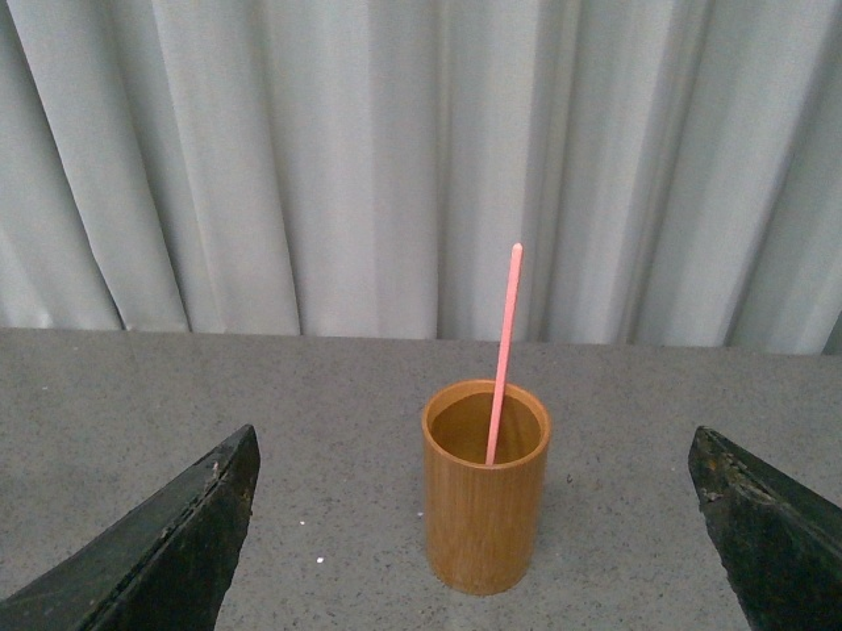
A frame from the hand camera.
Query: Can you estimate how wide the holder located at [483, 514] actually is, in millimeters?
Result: ~73 mm.
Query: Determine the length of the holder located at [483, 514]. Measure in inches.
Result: ~5.9 in.
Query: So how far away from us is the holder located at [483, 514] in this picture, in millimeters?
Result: ~317 mm.
